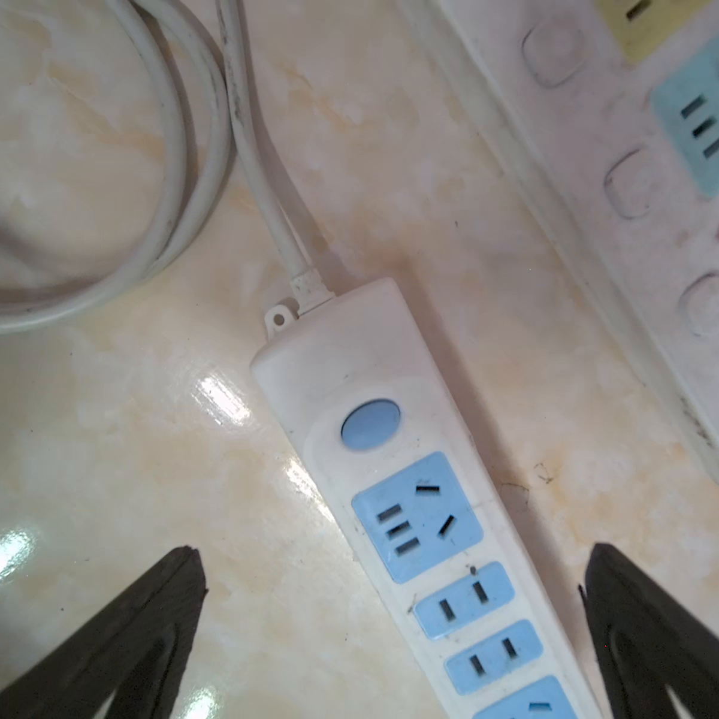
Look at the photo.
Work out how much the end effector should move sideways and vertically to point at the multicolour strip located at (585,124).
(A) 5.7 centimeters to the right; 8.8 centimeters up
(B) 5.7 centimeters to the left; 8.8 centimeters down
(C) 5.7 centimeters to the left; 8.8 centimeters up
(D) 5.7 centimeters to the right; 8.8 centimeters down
A
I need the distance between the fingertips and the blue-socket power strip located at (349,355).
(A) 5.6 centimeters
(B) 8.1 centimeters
A
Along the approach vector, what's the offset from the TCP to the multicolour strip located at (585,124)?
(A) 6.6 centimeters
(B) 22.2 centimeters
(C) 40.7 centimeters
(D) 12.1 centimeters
A
